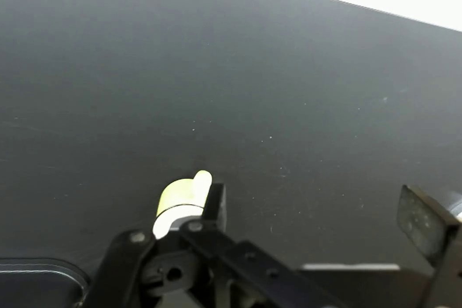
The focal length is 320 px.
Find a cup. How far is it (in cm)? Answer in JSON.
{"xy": [177, 196], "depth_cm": 47.4}
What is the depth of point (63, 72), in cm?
42.5
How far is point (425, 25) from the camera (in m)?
0.477
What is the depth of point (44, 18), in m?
0.394
